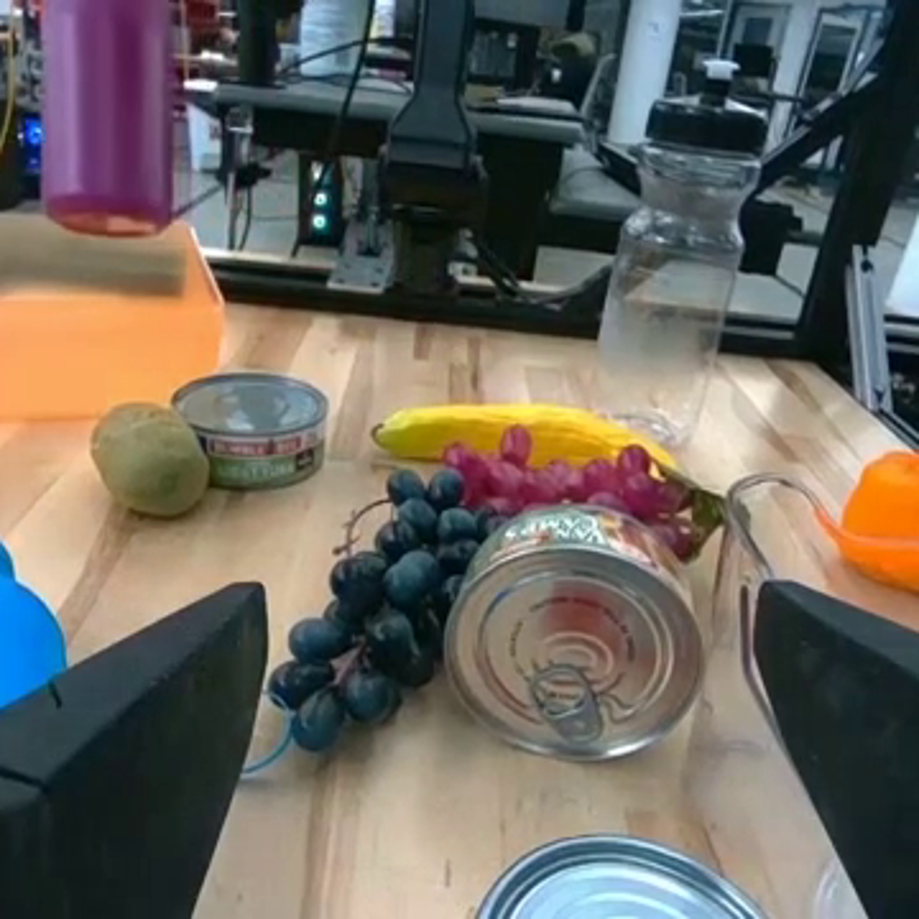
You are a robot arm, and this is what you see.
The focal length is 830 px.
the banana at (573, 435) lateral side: right
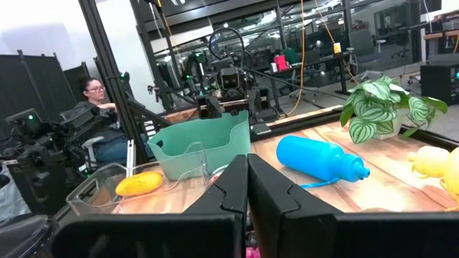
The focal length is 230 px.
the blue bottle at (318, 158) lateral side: right
